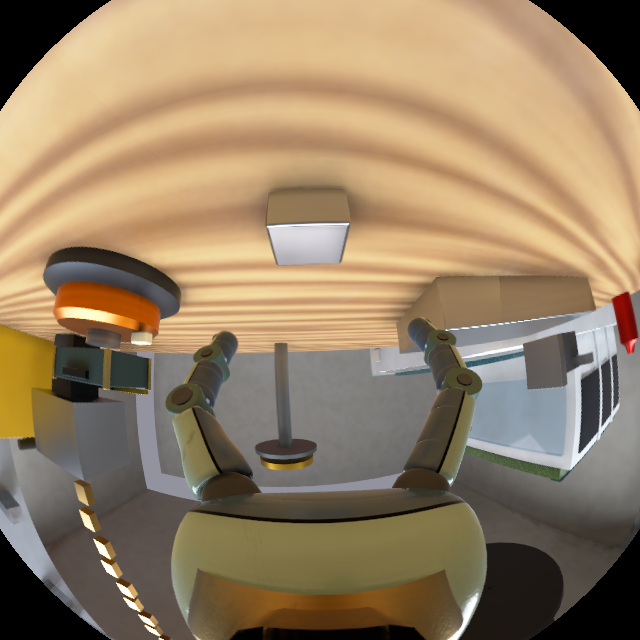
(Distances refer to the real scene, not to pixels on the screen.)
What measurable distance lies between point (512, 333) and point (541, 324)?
2.00 inches

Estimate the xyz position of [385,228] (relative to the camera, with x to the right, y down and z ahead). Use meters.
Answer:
(0.038, -0.053, 0.122)

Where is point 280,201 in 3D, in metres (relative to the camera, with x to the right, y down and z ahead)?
(-0.017, -0.050, 0.087)

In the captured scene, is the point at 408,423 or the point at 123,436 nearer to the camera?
the point at 123,436

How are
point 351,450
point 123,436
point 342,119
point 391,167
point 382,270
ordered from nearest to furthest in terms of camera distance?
point 342,119 < point 391,167 < point 382,270 < point 123,436 < point 351,450

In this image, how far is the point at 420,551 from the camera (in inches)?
0.63

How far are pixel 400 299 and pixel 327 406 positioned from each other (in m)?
6.800

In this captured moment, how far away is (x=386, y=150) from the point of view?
0.070 m

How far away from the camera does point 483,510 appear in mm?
2819

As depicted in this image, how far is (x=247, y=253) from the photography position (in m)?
0.140

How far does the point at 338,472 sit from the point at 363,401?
7.913ft

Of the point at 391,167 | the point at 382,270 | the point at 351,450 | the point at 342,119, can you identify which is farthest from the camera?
the point at 351,450

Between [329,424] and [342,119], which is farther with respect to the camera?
[329,424]

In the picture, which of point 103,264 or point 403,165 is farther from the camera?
point 103,264

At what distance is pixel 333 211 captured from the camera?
87mm

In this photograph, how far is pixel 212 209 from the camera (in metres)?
0.096

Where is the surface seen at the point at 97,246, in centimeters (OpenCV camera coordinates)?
(-14.9, -4.9, 9.7)

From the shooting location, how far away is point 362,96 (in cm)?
4.8

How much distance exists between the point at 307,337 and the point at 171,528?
5.861 m

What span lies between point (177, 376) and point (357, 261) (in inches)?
313.21

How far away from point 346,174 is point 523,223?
0.408ft

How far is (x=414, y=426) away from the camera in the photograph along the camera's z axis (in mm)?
6518

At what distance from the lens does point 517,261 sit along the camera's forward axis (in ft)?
0.492
